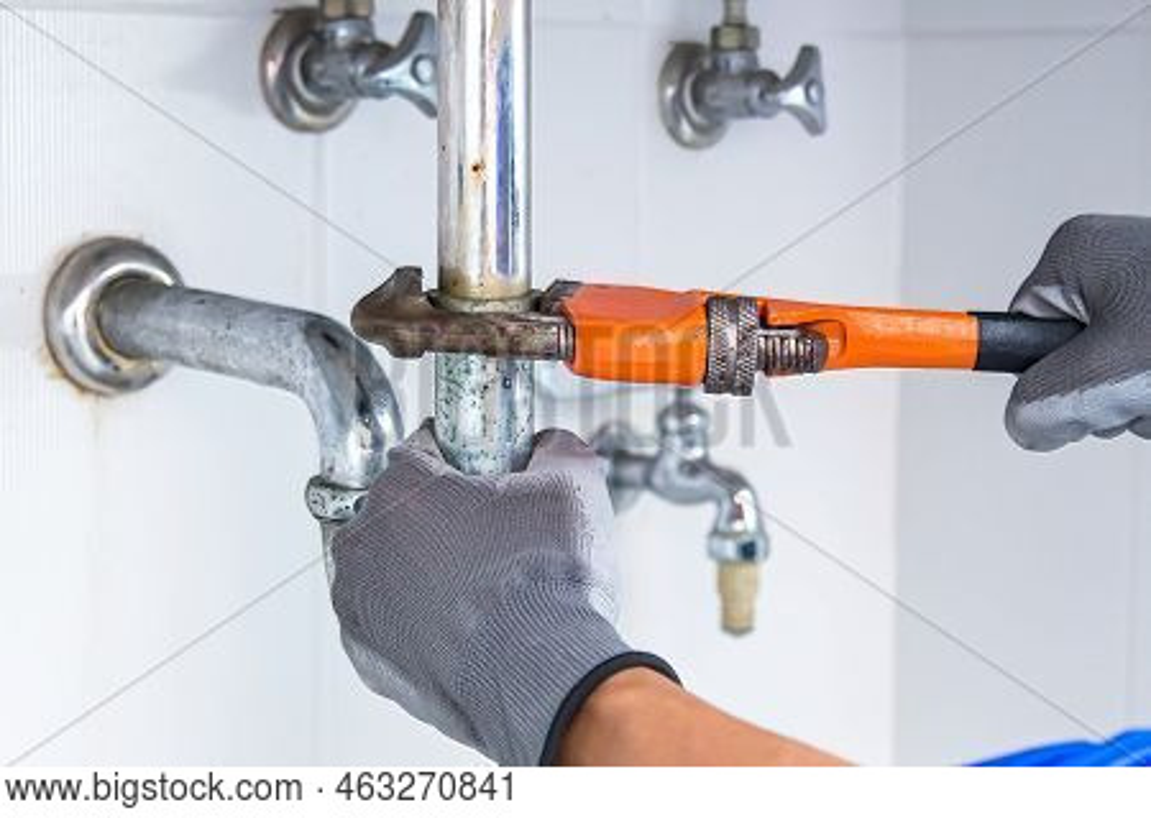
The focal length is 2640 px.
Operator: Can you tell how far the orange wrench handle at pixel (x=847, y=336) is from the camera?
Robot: I'd say 97.5 centimetres.
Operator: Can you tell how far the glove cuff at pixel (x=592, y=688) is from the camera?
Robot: I'd say 90.6 centimetres.
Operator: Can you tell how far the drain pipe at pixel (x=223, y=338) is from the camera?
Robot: I'd say 104.4 centimetres.
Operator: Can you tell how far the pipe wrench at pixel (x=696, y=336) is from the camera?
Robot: I'd say 94.6 centimetres.
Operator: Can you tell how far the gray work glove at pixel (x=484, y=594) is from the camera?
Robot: I'd say 94.8 centimetres.
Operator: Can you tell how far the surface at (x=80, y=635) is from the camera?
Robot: I'd say 110.6 centimetres.
